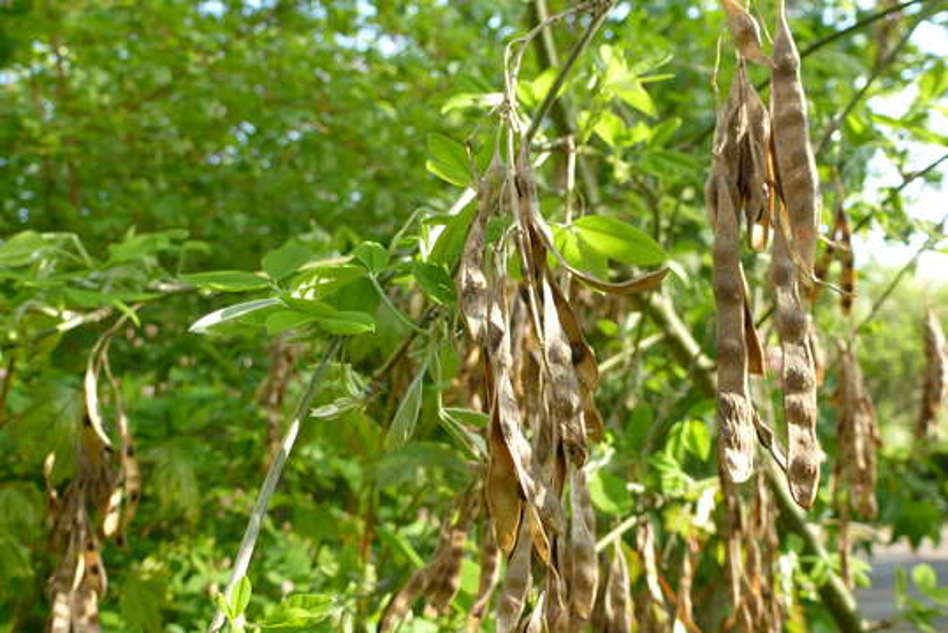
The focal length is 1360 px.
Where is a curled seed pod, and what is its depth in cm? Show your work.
Position in the image: (730, 287)
Edge pixels: (737, 76), (737, 480)
Span in the image = 480 - 76 = 404 px
Real span: about 8.6 cm
Distance = focal length * real span / span in the image = 1360 * 8.6 / 404 = 29.0 cm
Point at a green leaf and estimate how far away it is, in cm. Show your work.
Position in the image: (319, 319)
Edge pixels: (269, 315), (373, 322)
Span in the image = sqrt((373 - 269)^2 + (322 - 315)^2) = 104 px
Real span: about 2.5 cm
Distance = focal length * real span / span in the image = 1360 * 2.5 / 104 = 32.7 cm
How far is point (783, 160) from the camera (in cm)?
29.3
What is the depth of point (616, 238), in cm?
33.0
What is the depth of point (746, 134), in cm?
30.0
